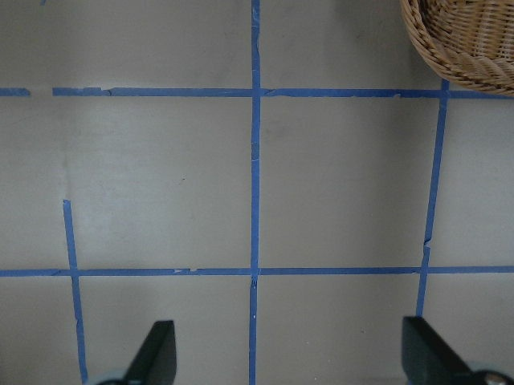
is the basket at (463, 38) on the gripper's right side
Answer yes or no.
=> yes
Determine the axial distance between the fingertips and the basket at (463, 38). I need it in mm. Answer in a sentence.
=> The fingertips would draw level with the basket at (463, 38) after a forward move of 307 millimeters.
